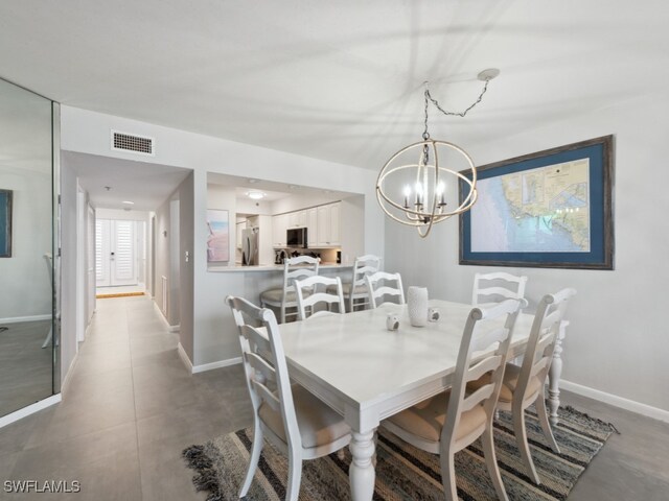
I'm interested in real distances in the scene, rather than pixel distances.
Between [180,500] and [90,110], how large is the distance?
2885 mm

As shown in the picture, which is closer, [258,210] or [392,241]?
[392,241]

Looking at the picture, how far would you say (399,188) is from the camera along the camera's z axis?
4.28m

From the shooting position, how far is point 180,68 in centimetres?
191

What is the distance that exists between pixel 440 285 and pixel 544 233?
124 cm

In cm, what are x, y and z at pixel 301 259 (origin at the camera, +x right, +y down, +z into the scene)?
(-35, 9, 316)

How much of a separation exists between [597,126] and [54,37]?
3786 mm

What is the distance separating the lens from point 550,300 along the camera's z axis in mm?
1405

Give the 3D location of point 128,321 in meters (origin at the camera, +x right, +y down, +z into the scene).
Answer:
(-3.43, 1.19, 4.95)

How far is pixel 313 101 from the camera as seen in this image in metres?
2.34

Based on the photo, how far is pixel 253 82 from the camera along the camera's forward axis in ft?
6.82

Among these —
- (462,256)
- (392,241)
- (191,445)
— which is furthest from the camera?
(392,241)

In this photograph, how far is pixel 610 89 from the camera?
2150mm

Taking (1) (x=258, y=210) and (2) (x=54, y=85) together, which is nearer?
(2) (x=54, y=85)

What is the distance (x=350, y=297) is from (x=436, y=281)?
1111 millimetres

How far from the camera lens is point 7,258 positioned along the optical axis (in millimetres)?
2225

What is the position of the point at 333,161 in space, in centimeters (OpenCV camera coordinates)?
(-1, -117, 392)

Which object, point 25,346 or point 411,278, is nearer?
point 25,346

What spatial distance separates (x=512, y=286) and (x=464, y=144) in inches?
63.2

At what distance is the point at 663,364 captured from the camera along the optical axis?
218 cm

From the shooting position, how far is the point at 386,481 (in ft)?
5.17

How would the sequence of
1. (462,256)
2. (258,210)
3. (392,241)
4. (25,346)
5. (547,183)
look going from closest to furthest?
(25,346) < (547,183) < (462,256) < (392,241) < (258,210)

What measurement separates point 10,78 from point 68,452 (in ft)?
8.12
